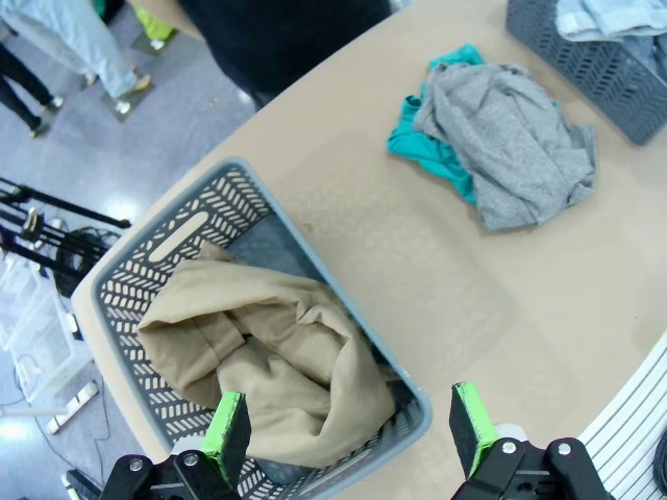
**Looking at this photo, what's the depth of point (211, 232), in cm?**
41.6 cm

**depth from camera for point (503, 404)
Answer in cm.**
35.8 cm

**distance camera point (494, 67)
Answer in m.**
0.390 m

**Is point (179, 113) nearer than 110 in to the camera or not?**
yes

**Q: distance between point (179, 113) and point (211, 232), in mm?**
1522 mm

